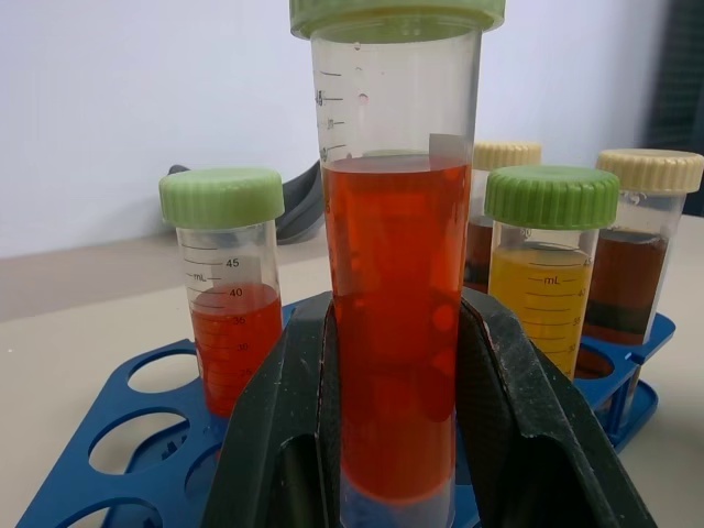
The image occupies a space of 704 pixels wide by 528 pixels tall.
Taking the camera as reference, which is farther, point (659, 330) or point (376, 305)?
point (659, 330)

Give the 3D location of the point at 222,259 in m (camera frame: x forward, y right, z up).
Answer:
(0.126, -0.037, 0.002)

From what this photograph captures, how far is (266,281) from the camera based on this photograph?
139 millimetres

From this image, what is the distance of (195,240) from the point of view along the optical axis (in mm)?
121

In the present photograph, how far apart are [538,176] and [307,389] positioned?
0.303 feet

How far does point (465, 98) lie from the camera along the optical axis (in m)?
0.070

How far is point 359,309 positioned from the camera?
78mm

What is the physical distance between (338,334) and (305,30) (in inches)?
2.09

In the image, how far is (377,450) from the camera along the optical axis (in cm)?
8.7

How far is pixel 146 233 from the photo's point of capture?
51.4 centimetres

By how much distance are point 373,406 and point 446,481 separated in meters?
0.028

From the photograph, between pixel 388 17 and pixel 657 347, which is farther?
pixel 657 347

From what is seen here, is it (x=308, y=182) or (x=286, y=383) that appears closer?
(x=286, y=383)

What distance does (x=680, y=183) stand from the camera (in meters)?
0.154

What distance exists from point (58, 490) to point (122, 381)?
1.97 inches

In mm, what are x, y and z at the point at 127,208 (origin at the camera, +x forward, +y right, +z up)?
(495, -258, 66)

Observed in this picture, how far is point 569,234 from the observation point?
12.1cm
